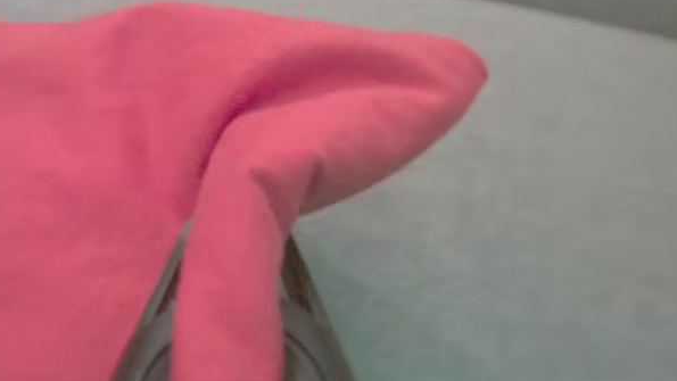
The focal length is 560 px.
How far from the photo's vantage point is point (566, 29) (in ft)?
0.98

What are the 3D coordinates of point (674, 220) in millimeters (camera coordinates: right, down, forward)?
(106, 9, 203)

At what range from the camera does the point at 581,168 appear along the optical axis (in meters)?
0.21

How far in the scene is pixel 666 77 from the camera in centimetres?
27.5

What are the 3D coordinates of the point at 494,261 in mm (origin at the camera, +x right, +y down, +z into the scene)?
(45, 21, 177)

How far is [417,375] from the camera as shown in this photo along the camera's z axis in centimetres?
14.9

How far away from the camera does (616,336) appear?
0.550ft

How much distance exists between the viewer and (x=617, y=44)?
0.29 metres

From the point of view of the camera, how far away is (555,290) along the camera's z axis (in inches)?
6.87

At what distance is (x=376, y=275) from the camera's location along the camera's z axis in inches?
6.55

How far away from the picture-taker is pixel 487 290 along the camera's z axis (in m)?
0.17

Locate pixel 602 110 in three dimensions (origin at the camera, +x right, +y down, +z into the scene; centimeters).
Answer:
(10.2, -3.2, 24.3)

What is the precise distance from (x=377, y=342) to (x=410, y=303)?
1.6 cm

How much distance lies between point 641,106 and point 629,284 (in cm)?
10.1
